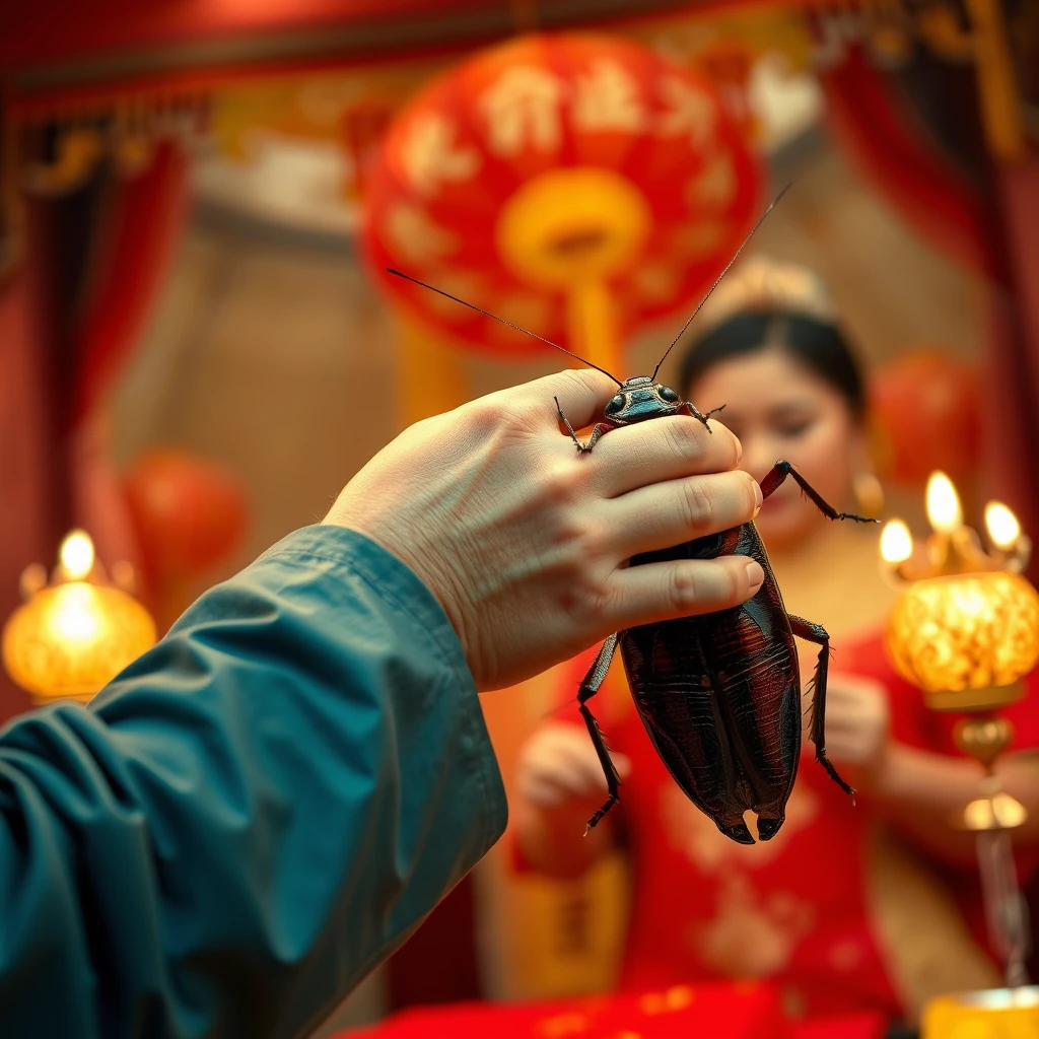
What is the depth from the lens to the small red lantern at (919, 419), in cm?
265.4
